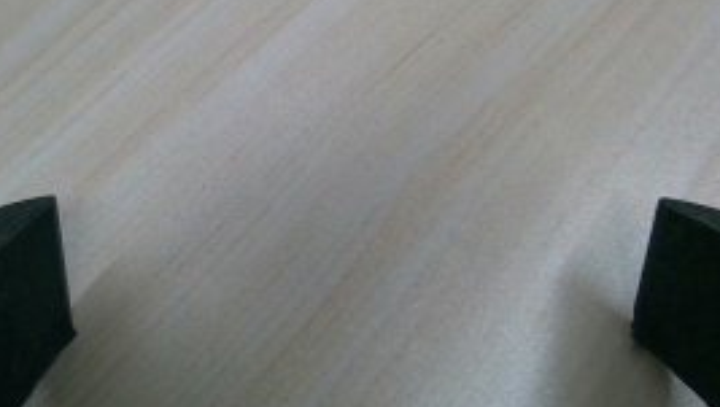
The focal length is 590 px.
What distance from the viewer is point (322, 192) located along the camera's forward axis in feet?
0.355

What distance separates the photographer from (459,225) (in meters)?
0.108

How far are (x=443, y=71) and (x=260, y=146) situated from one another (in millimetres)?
41

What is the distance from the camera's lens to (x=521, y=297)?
0.339ft

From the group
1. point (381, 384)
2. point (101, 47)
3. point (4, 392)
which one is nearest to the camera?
point (4, 392)

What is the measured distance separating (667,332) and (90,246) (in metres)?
0.091

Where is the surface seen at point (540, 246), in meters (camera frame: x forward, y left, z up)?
(0.108, -0.032, -0.007)

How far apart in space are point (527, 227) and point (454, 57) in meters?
0.039

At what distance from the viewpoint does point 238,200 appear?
0.347 feet

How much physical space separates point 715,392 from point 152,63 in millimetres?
109

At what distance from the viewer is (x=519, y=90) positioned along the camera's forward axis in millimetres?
122

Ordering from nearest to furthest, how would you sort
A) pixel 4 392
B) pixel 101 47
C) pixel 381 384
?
pixel 4 392 → pixel 381 384 → pixel 101 47

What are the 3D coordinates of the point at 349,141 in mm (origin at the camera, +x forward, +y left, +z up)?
(113, 2, 12)

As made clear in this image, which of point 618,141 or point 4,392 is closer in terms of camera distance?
point 4,392

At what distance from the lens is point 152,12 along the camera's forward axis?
0.400 feet

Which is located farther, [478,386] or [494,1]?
[494,1]

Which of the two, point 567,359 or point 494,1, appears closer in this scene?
point 567,359

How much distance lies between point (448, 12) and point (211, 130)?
5.8 centimetres

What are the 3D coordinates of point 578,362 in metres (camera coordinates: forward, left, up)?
(0.100, -0.035, -0.026)

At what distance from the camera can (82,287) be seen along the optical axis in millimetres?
96

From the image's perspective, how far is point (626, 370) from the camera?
10.0cm

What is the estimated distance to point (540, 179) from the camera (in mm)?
113

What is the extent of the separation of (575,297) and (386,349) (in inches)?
1.33
